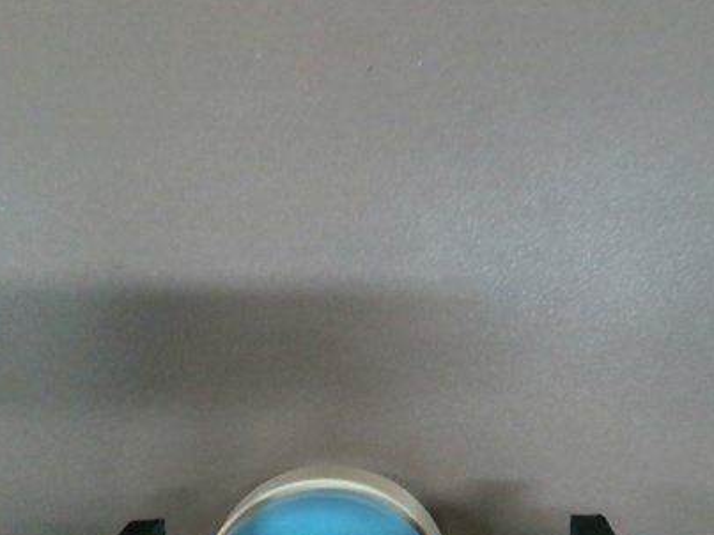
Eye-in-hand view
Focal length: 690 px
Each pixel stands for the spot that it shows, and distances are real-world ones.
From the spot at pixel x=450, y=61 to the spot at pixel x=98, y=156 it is 3.7 in.
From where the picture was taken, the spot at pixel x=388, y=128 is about 7.1 in away.
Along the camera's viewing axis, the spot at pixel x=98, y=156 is 7.2 in out.
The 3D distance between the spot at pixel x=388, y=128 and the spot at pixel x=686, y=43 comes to 3.2 in.
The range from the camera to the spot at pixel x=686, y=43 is 6.9 in.
